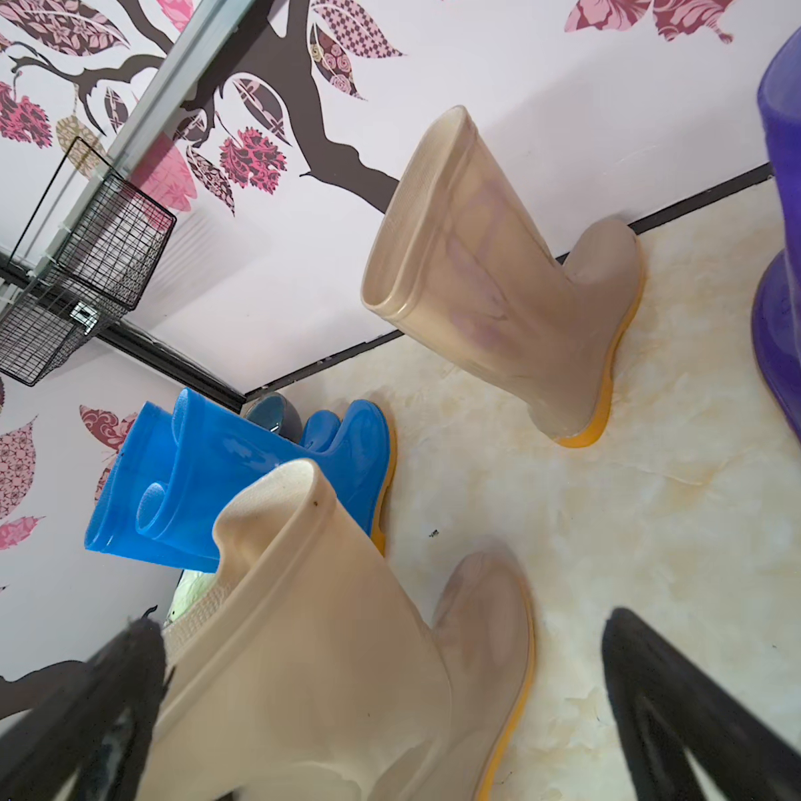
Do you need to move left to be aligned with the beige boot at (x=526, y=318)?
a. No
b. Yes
a. No
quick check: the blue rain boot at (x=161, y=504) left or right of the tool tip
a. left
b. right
a. left
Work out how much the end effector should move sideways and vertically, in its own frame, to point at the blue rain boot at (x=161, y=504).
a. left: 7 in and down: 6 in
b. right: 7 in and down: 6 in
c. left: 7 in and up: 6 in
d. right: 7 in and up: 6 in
a. left: 7 in and down: 6 in
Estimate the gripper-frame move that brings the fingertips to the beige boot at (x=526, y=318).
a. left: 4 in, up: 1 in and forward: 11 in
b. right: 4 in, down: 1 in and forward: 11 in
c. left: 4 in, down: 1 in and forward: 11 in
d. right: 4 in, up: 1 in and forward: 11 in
b. right: 4 in, down: 1 in and forward: 11 in
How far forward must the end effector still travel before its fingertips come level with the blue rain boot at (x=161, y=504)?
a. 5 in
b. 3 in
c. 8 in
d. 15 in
c. 8 in
